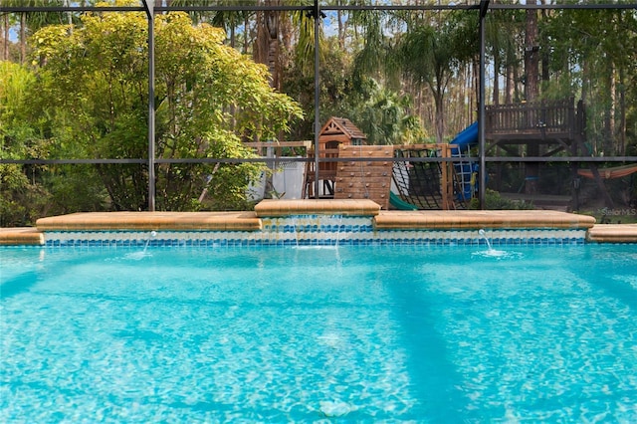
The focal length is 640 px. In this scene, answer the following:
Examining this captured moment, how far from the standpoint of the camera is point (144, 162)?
7.25m

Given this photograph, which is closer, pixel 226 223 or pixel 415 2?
pixel 226 223

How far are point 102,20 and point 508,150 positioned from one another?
6.02m

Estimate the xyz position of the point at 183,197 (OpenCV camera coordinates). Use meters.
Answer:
(-1.71, -0.18, 8.09)

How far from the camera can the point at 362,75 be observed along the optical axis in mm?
14484

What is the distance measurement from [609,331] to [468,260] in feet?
7.79

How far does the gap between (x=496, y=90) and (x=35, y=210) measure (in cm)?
1002

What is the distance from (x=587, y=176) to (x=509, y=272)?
176 inches

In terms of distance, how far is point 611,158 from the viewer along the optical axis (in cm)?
696

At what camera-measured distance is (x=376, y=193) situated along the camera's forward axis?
9.59 metres

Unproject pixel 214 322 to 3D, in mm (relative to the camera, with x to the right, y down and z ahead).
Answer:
(-524, 559, 3217)

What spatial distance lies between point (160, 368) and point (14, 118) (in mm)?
6695

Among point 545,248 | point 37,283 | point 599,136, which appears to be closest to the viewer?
point 37,283

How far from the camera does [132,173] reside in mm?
7898

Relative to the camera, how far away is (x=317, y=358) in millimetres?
2596

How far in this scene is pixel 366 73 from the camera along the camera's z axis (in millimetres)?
13469

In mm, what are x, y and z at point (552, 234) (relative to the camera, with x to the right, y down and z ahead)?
(2272, 217, 6188)

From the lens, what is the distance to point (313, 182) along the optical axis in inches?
412

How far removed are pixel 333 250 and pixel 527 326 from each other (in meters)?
3.03

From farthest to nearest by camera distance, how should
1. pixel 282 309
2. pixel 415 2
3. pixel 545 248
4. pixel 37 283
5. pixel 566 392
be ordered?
pixel 415 2 → pixel 545 248 → pixel 37 283 → pixel 282 309 → pixel 566 392

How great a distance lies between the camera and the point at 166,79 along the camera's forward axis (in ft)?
26.1

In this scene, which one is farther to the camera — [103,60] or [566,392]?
[103,60]

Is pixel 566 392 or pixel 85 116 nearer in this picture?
pixel 566 392
